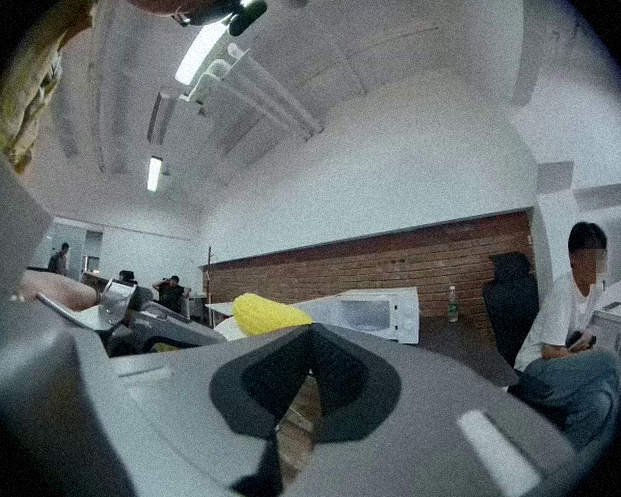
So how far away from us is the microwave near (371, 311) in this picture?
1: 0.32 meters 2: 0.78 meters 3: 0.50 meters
2
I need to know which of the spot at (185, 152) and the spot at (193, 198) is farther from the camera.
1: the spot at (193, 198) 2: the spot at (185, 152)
1
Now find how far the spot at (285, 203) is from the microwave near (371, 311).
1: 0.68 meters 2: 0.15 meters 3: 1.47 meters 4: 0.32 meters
3
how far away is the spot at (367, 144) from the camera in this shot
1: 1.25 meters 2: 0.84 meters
1
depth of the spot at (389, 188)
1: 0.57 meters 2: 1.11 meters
2
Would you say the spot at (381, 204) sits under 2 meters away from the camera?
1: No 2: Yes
2
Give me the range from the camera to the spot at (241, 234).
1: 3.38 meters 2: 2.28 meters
2
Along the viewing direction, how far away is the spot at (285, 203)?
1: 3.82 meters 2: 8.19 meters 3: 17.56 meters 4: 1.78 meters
4
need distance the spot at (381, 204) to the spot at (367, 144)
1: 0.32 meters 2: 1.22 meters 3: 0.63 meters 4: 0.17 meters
3
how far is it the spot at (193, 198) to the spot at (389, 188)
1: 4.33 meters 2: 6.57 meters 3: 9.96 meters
1
